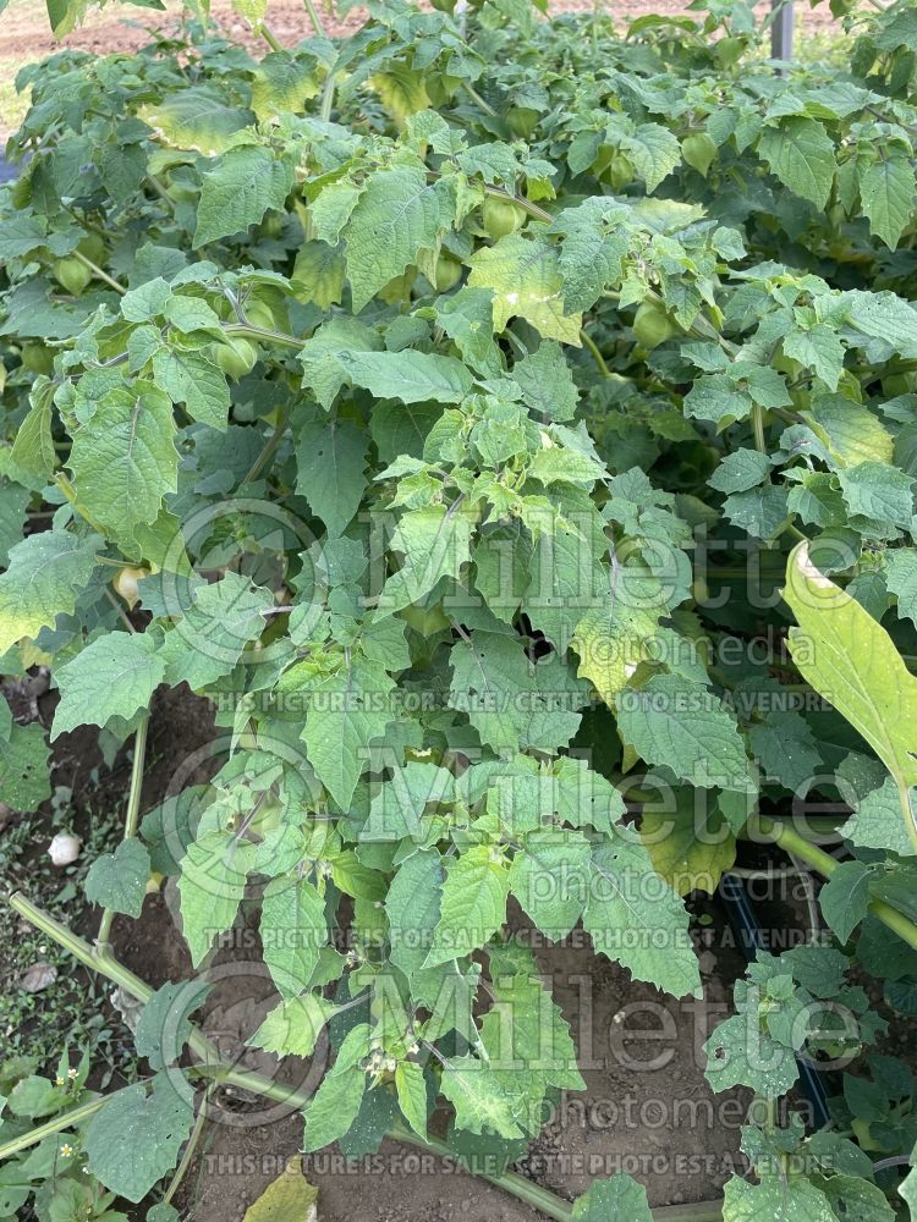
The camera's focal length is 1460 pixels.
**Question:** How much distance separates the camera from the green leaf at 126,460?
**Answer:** 773mm

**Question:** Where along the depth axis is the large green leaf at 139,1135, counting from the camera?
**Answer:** 961mm

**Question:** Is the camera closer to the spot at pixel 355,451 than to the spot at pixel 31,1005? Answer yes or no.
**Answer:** yes

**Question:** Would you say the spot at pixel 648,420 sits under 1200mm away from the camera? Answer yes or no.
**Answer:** yes

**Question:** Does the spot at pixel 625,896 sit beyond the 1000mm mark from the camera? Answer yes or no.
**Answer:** no

